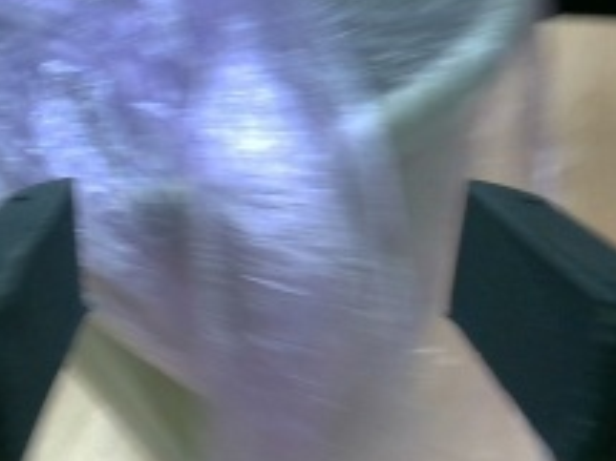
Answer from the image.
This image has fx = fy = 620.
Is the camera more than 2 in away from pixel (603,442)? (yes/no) yes
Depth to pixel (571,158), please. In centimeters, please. around 41 cm
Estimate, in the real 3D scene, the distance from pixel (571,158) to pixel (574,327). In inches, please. around 14 in
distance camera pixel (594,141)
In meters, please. around 0.42 m
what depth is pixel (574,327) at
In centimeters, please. around 8 cm
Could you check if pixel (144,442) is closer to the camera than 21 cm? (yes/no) no
